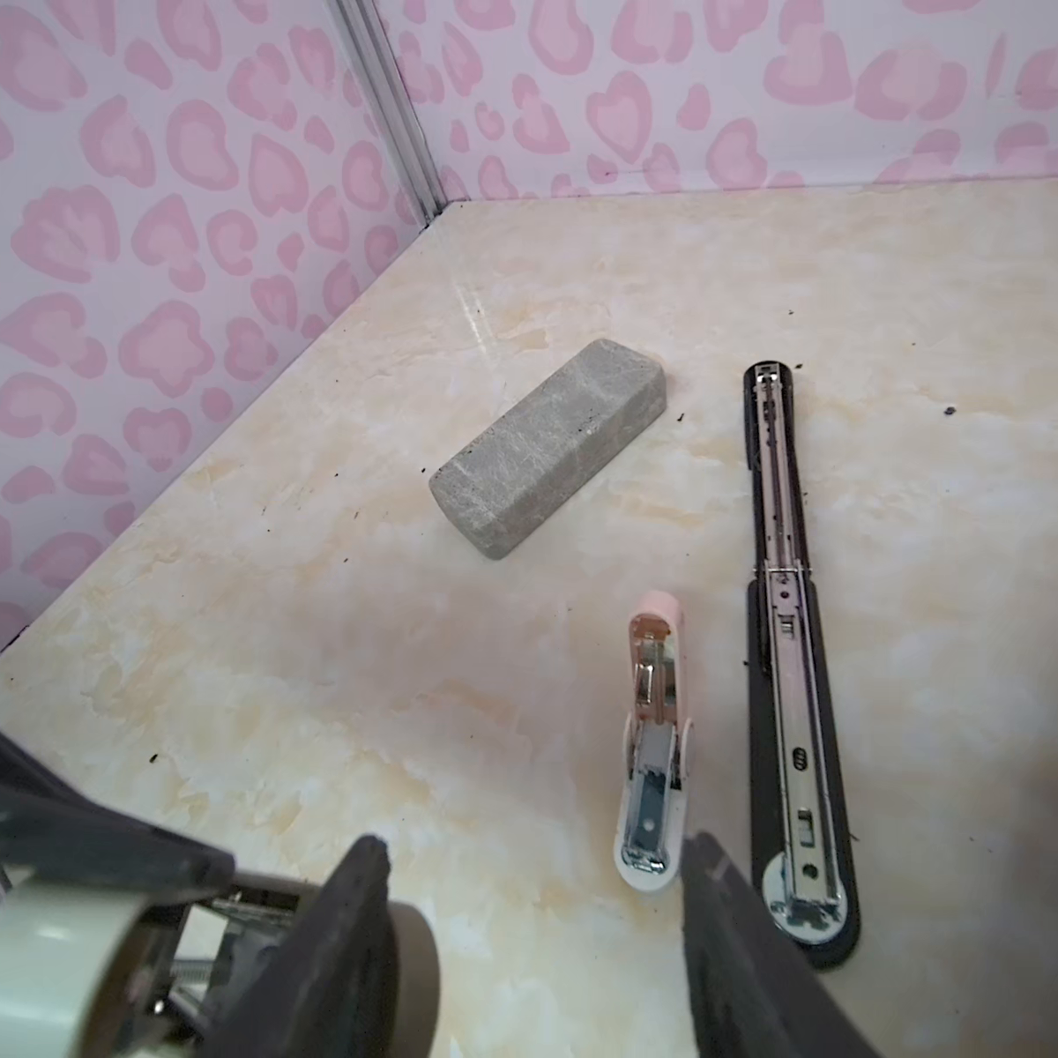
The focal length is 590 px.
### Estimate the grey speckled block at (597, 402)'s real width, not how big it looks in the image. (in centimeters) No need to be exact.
7 centimeters wide.

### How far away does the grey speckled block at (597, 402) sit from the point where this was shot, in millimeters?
Somewhere near 378 millimeters.

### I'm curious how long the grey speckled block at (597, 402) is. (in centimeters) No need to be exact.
My estimate is 16 centimeters.

